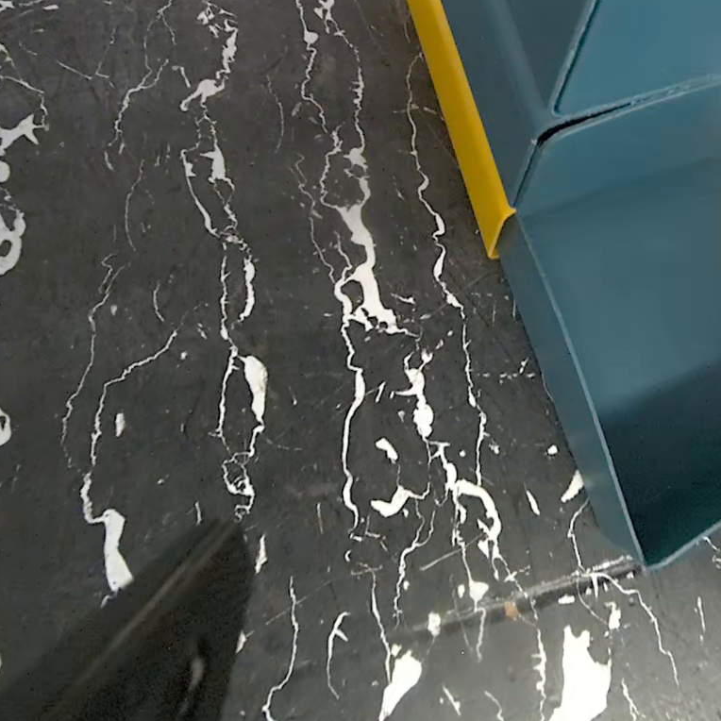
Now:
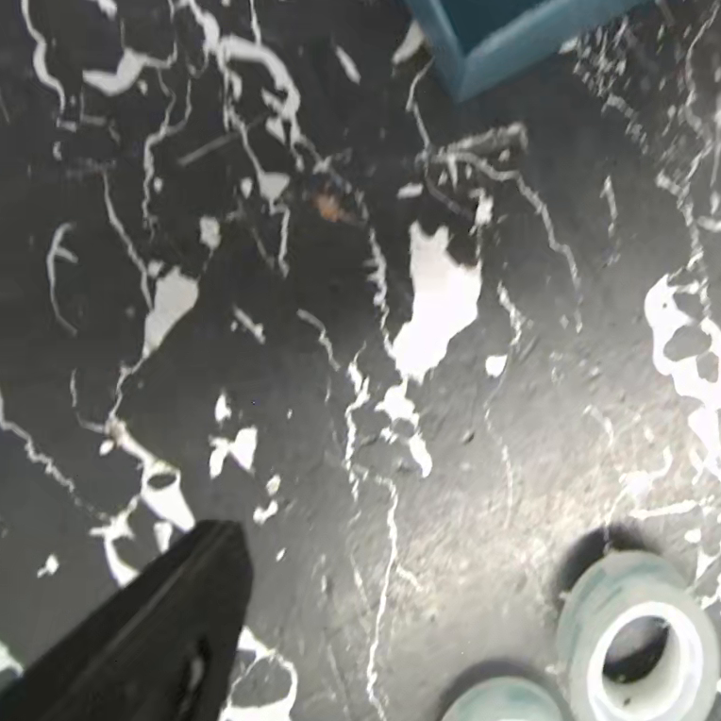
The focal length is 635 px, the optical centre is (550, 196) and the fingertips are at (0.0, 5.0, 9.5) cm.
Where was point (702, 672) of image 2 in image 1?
out of view
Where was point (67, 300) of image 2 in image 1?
[336, 671]
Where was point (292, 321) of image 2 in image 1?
[480, 700]
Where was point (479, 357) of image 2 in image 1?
out of view
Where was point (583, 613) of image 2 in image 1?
out of view
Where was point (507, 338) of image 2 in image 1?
out of view
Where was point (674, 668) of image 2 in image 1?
out of view
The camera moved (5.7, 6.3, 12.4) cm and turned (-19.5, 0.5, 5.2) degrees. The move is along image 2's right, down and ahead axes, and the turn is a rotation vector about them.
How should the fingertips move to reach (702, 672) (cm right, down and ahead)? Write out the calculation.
In image 1: out of view, so can't triangulate
Depth by eye ≈ 18.4 cm
Right of the camera ≈ 4.4 cm
Down from the camera ≈ 13.0 cm
From the fingertips = (right, down, depth) - fingertips = (4.4, 13.0, 18.4) - (0.0, 5.0, 9.5) = (4.4, 8.0, 8.9) cm
Is that point where the fingertips would close? no
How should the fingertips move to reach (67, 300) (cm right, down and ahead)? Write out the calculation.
In image 1: (336, 671)
Lens distortion: small
With the camera's turn undone = (336, 671) rotated by (19.5, -0.5, -5.2) degrees = (394, 408)
Disparity in x = 394 - 67 = 327 px
Pixels from centre = 394 - 550 = -156 px
Depth = (focal length × move right - pixels from centre × move ahead) / disparity = (635 × 5.7 - (-156) × 12.4) / 327 = (3619.5 - (-1934.4)) / 327 = 5553.9 / 327 = 17.0 cm
Right of the camera ≈ -12.9 cm
Down from the camera ≈ 2.6 cm
From the fingertips = (right, down, depth) - fingertips = (-12.9, 2.6, 17.0) - (0.0, 5.0, 9.5) = (-12.9, -2.4, 7.5) cm
Is that point where the fingertips would close? no
